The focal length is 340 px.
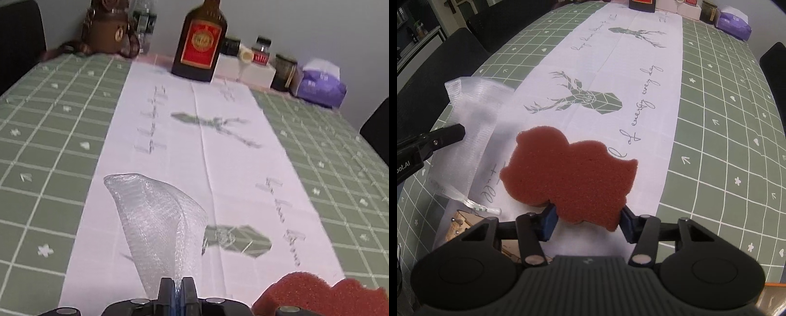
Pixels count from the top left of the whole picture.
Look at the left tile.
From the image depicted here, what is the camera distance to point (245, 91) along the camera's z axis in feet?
2.693

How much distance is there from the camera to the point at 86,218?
12.66 inches

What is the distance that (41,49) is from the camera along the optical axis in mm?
711

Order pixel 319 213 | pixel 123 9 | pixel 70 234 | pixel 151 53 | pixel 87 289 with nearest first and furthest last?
1. pixel 87 289
2. pixel 70 234
3. pixel 319 213
4. pixel 123 9
5. pixel 151 53

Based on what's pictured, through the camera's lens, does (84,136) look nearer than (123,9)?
Yes

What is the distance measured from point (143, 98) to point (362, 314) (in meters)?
0.511

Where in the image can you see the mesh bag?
(160,229)

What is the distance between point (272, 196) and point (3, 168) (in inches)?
13.36

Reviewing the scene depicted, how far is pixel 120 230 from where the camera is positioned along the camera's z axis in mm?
320

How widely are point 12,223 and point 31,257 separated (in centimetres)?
4.7

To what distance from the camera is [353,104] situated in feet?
3.377

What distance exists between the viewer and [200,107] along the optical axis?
646mm

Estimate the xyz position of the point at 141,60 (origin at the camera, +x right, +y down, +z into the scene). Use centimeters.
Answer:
(-12.7, -24.3, 82.1)

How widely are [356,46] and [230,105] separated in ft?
1.747

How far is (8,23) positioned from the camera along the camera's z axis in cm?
56.4

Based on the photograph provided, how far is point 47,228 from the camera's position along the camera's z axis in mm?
294

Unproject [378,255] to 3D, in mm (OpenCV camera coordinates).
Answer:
(248, 123, 400)
